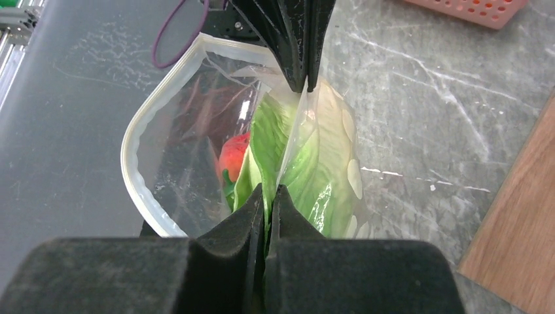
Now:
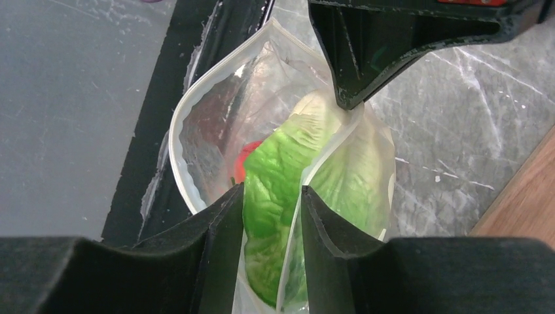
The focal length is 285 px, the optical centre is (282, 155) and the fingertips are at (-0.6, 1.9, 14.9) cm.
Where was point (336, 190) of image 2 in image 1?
[308, 183]
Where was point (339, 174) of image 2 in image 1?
[310, 167]
